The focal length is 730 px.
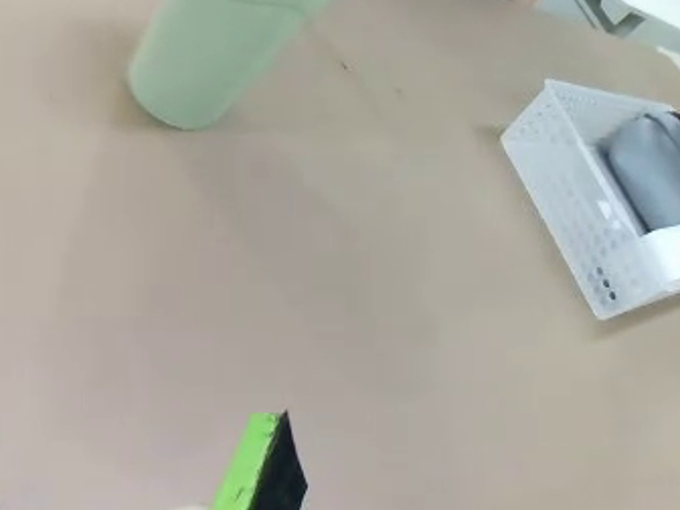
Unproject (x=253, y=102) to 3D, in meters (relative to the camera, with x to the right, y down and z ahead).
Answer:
(-0.059, -0.102, 0.486)

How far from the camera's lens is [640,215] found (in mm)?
736

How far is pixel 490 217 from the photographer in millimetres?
575

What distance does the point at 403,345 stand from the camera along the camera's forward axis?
0.453 meters

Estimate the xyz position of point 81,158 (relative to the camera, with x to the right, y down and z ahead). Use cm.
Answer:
(-14.3, -5.0, 38.5)

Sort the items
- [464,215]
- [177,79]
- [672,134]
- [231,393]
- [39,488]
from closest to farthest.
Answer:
[39,488] → [231,393] → [177,79] → [464,215] → [672,134]

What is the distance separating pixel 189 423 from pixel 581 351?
33.4cm

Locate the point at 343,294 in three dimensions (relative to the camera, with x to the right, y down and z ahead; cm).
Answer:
(0.1, 2.4, 44.5)

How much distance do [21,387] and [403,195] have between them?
309 mm

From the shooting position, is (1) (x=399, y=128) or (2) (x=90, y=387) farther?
(1) (x=399, y=128)

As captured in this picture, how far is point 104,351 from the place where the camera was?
340mm

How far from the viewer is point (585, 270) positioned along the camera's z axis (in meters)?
0.593

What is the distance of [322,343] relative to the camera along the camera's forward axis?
1.371ft

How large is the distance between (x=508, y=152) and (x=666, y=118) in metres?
0.225

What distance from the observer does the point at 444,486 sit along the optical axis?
411 millimetres

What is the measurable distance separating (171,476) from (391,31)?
0.451 m

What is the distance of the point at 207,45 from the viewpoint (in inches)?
14.94

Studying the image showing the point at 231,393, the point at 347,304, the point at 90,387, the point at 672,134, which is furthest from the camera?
the point at 672,134

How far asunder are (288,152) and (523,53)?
1.326 feet

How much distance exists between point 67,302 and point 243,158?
0.521ft

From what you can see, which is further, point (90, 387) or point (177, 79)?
point (177, 79)

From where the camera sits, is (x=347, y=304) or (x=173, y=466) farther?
(x=347, y=304)

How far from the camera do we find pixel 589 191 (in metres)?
0.578
